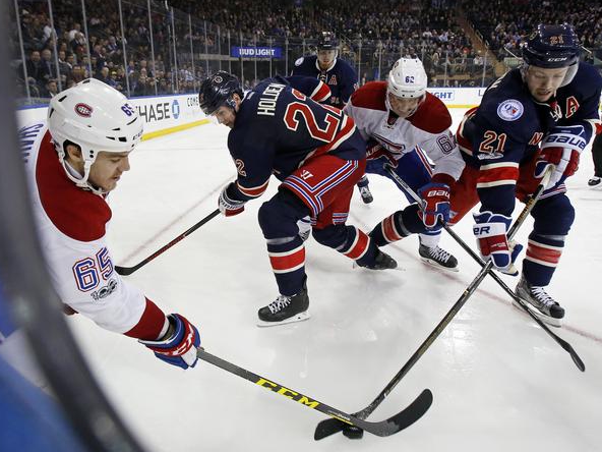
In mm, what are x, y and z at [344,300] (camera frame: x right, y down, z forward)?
(200, 347, 2131)

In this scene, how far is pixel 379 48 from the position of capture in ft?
38.0

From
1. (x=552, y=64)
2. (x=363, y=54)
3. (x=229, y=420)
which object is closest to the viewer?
(x=229, y=420)

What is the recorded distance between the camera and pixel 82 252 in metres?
1.04

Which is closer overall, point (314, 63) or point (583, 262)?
point (583, 262)

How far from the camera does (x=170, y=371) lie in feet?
5.18

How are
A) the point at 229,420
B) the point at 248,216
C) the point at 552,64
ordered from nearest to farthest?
the point at 229,420
the point at 552,64
the point at 248,216

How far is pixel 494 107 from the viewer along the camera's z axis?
1734 millimetres

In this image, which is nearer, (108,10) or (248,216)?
(248,216)

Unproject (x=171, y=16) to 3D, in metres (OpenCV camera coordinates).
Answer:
(-2.34, -3.77, 8.19)

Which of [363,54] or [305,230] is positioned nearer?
[305,230]

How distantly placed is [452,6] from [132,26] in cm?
1450

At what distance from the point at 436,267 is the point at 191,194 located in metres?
2.18

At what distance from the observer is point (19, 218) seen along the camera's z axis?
20cm

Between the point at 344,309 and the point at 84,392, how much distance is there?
188 cm

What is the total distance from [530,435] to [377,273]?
3.72 feet

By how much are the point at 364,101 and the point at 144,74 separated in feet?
19.2

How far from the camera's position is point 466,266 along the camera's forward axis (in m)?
2.54

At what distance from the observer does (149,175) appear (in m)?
4.44

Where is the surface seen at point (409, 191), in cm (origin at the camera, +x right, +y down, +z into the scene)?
(58, -18, 248)

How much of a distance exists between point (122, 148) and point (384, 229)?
5.36 feet

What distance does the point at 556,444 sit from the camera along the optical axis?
1333 mm

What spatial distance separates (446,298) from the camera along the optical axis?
7.12ft
